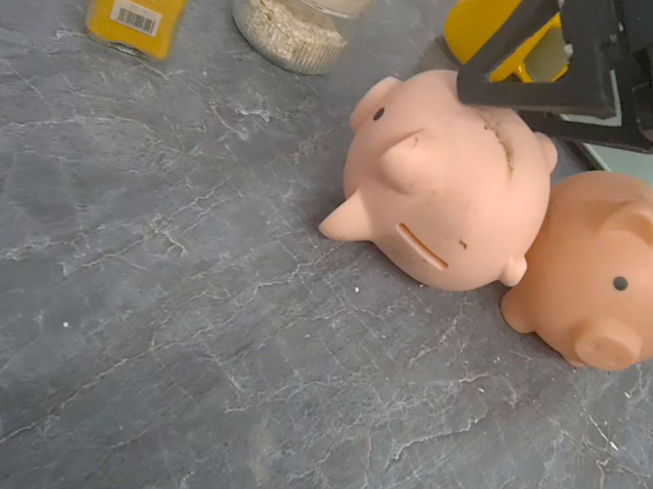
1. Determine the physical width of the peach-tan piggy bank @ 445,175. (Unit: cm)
10.5 centimeters
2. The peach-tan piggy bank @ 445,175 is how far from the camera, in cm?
26.9 centimeters
